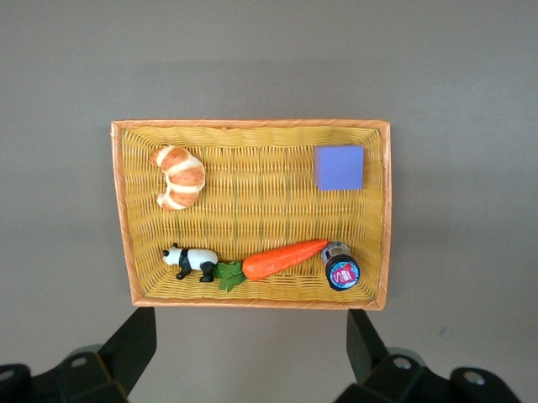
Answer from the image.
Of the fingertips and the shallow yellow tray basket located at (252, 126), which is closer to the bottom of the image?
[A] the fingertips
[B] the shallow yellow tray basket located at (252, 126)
[A] the fingertips

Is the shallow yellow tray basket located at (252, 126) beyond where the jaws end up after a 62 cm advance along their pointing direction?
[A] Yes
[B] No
[B] No

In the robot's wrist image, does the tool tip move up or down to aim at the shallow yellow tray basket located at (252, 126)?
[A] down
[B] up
[B] up

